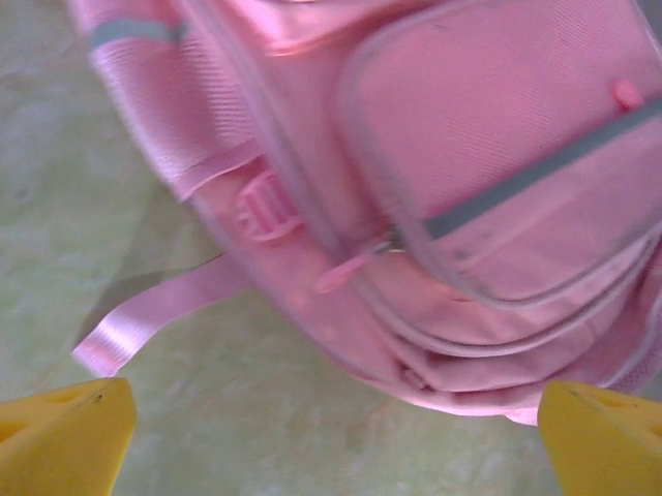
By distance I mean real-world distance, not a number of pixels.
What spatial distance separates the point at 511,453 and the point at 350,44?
0.289m

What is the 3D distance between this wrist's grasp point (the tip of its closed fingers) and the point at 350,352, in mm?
116

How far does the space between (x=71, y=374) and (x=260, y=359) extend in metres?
0.103

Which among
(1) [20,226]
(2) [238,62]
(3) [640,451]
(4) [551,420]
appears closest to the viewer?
(3) [640,451]

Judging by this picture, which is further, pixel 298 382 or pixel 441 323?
pixel 298 382

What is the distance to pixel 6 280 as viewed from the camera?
219 mm

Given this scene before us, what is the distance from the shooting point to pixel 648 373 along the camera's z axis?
0.246m

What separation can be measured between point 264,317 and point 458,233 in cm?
13.5

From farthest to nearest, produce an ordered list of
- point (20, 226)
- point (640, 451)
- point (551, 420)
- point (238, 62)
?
point (20, 226) > point (238, 62) > point (551, 420) > point (640, 451)

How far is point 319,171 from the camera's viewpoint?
188mm

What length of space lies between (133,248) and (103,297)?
0.032m

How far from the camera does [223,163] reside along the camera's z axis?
217 millimetres

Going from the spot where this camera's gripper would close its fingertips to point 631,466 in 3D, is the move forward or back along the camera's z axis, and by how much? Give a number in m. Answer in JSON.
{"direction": "back", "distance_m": 0.028}

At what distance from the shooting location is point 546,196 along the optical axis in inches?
7.93

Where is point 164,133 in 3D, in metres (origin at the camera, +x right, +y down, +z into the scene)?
(-0.086, -0.059, 0.209)

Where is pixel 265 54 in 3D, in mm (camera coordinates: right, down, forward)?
(-31, -92, 191)

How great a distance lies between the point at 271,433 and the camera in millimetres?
245

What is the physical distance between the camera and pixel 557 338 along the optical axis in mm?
230

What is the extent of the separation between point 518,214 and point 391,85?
0.085m

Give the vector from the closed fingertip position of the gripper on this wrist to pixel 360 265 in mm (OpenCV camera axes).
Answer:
(12, -22, 82)

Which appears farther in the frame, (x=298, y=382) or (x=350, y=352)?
(x=298, y=382)

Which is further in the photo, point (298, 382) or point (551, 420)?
point (298, 382)

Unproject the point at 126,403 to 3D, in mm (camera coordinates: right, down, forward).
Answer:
(-47, 36, 93)

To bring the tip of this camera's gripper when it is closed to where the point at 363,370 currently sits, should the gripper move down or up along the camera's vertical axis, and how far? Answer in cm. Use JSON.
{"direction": "down", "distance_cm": 3.3}

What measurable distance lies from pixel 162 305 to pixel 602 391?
207 mm

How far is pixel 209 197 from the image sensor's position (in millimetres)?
220

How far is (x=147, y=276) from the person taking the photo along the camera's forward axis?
24.0 cm
